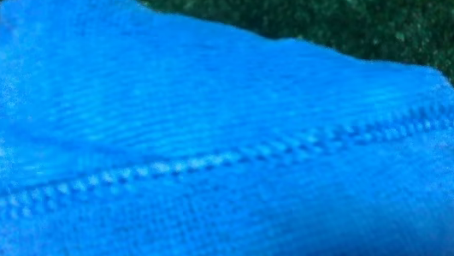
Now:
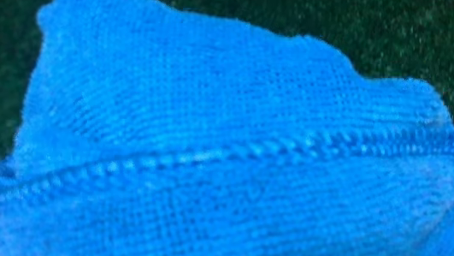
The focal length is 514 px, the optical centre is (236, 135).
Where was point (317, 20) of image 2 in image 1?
[355, 18]
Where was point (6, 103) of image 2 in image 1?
out of view
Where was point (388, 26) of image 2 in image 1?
out of view
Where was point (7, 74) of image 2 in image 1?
out of view
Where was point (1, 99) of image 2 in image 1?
out of view
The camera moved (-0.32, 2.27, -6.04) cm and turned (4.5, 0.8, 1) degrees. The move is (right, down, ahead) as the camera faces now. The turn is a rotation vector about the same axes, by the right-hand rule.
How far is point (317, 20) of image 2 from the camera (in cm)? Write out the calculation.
In image 1: (355, 18)
Lens distortion: small
Corrected for the turn = (355, 18) rotated by (-4.5, -0.8, -1) degrees = (344, 58)
Parallax in y = 58 - 20 = 38 px
Pixels from centre = 58 - 135 = -77 px
Depth = (focal length · move down - pixels from centre · move ahead) / parallax = (514 · 2.27 - (-77) · (-6.04)) / 38 = (1166.78 - 465.08) / 38 = 701.7 / 38 = 18.5 cm
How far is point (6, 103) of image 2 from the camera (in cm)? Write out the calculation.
In image 1: out of view, so can't triangulate
Estimated depth ≈ 18.6 cm
